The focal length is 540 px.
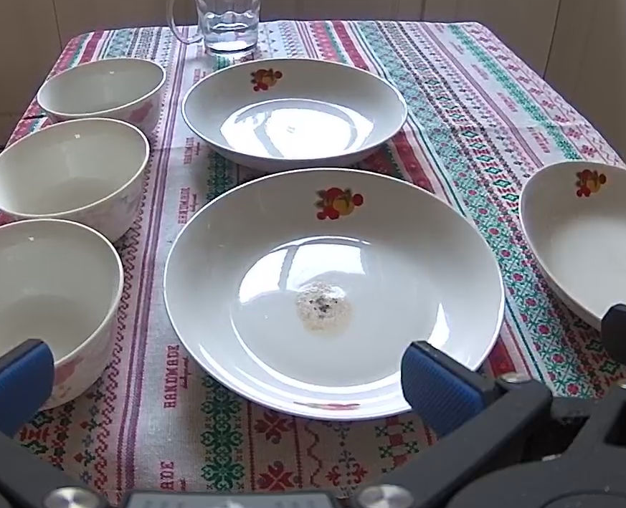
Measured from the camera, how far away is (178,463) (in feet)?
0.742

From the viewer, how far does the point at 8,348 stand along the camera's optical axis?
246 millimetres

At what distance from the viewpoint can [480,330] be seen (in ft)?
0.855

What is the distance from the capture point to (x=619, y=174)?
0.370 meters

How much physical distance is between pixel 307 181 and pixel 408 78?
25.5 centimetres

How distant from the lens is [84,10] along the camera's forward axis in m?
0.998

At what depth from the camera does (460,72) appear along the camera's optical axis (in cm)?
55.3

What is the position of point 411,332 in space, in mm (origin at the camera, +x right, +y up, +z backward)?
(54, -43, -285)

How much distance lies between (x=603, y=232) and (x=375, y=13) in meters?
0.928

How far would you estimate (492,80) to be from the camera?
0.543 metres

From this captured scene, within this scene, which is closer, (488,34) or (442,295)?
(442,295)

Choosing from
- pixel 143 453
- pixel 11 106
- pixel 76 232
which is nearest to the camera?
pixel 143 453

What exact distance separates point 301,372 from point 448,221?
0.428 ft

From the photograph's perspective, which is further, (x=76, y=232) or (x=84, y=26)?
(x=84, y=26)

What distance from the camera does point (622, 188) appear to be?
36.9cm

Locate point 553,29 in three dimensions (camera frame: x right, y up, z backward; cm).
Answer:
(63.6, 55.2, -118.4)

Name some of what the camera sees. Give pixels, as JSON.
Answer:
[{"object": "glass mug", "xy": [228, 6]}]

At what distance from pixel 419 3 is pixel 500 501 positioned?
123.0cm
